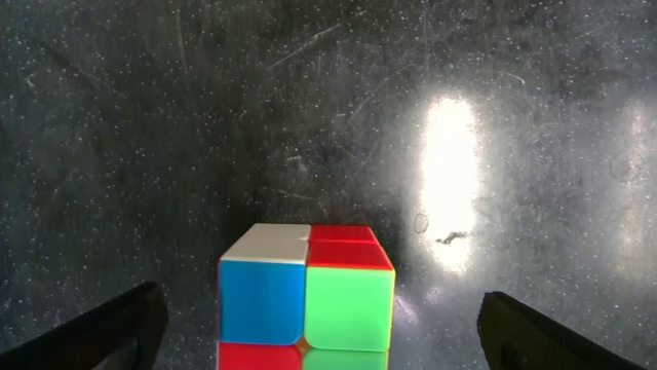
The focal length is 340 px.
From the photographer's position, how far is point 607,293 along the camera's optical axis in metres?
0.15

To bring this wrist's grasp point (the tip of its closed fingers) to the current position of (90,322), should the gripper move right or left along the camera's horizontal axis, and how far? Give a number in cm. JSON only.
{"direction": "left", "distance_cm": 5.0}

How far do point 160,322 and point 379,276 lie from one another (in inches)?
2.53

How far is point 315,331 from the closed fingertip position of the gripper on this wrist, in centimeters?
1.3

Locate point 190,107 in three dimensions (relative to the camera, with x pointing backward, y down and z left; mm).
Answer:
(-147, -35, 60)

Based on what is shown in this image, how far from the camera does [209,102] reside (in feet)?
0.48

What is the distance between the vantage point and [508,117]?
146 mm

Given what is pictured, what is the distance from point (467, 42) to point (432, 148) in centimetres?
4.7

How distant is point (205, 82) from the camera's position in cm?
14.6

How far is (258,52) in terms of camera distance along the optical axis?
0.474ft

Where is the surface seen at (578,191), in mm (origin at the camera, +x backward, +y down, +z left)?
(-148, 2, -112)

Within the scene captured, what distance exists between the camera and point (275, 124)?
148 mm

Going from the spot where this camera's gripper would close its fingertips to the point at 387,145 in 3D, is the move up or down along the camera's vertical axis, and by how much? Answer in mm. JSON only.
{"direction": "up", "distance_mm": 49}

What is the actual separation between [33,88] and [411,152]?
0.557 ft

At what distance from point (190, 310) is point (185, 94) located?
98 mm

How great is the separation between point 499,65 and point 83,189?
192mm

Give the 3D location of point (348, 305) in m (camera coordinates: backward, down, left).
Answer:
(-0.100, 0.035, -0.006)

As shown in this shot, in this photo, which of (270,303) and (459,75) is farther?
(459,75)

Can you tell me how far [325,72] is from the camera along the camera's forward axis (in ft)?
0.48

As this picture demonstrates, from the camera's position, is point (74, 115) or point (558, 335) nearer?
point (558, 335)

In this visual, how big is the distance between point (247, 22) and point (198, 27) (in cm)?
2.1

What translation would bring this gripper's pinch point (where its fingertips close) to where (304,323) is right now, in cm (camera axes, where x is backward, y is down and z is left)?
(-0.1, 1.0, 0.7)

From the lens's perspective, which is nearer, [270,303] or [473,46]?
[270,303]

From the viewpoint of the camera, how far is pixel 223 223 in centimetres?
15.2

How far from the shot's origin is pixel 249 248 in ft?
0.36

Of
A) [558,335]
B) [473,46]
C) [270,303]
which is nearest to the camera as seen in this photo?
[558,335]

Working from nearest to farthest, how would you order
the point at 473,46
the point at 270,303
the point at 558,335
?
the point at 558,335
the point at 270,303
the point at 473,46
